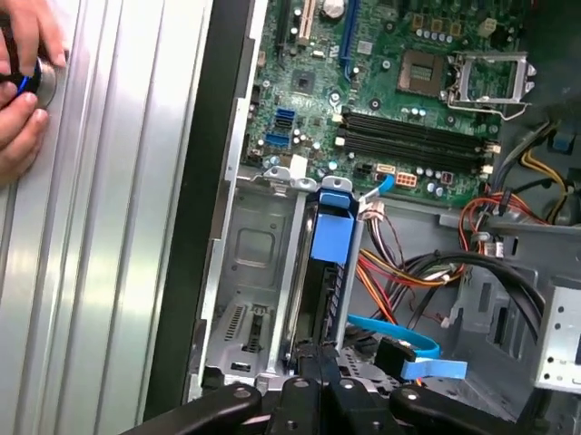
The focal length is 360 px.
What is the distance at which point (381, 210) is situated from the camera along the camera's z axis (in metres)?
0.347

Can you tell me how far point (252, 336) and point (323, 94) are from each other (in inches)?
8.99

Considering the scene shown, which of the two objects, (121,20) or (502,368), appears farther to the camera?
(121,20)

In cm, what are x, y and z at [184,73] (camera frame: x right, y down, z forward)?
(-10.4, -14.6, 35.2)

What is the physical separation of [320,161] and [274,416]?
0.276 m

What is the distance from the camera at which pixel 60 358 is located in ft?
1.184

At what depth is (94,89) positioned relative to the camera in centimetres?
35.1

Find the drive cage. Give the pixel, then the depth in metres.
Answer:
[250, 263], 0.361 metres

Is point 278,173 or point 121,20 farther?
point 121,20

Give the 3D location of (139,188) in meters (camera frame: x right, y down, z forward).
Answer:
(-0.151, -0.034, 0.358)

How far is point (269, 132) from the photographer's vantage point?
338mm

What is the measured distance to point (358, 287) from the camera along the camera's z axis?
364 millimetres

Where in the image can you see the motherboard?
(399,82)

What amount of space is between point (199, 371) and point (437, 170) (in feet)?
0.897

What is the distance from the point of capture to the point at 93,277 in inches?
14.15

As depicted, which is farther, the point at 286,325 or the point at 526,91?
the point at 526,91

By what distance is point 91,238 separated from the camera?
358 millimetres

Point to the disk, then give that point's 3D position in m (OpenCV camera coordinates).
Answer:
(329, 241), at (0.022, 0.011, 0.206)

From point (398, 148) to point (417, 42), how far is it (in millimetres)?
105

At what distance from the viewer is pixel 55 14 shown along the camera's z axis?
344mm
